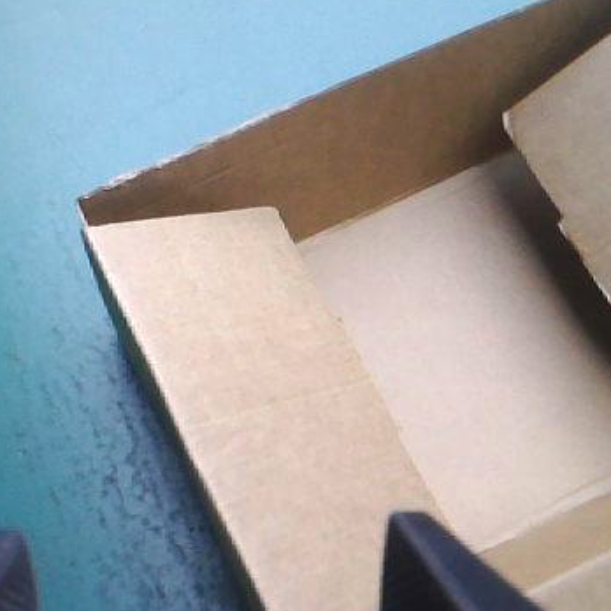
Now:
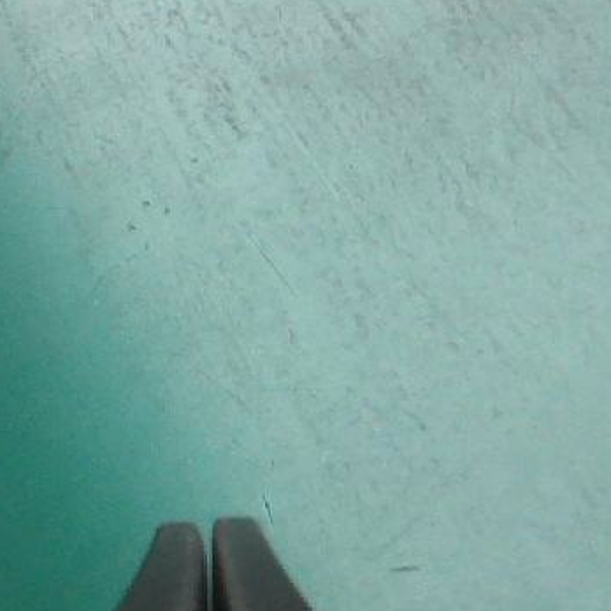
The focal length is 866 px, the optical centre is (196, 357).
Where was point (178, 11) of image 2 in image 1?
[113, 487]
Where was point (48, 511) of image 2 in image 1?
out of view
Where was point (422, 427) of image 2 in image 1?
out of view
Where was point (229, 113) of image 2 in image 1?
out of view
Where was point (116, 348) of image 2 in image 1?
out of view
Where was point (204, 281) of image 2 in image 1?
out of view
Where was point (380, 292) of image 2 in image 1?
out of view
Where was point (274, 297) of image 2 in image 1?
out of view
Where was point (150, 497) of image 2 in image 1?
out of view
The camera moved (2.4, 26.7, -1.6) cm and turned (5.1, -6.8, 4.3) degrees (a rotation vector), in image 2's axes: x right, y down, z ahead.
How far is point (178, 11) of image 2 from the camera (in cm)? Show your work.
In image 1: (113, 487)
Lens distortion: small
Corrected for the turn = (113, 487) rotated by (-5.1, 6.8, -4.3) degrees = (228, 569)
Parallax in y = 569 - 11 = 558 px
Pixels from centre = 569 - 357 = 212 px
Depth = (focal length * move down - pixels from centre * move ahead) / parallax = (866 * 26.7 - 212 * (-1.6)) / 558 = (23122.2 - (-339.2)) / 558 = 23461.4 / 558 = 42.0 cm
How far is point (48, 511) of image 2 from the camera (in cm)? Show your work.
In image 1: out of view, so can't triangulate
Estimated depth ≈ 32.2 cm
